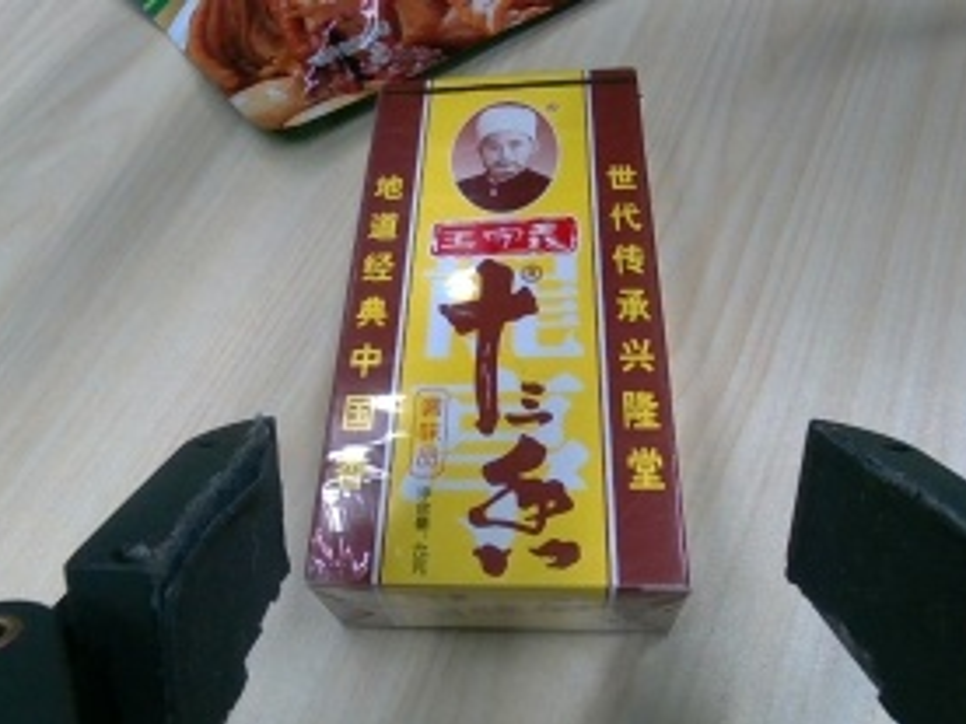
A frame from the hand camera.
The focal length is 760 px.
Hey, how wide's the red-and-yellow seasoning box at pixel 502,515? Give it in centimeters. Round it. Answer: Around 6cm.
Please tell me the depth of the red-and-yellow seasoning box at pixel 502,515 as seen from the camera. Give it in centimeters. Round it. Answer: Around 12cm.
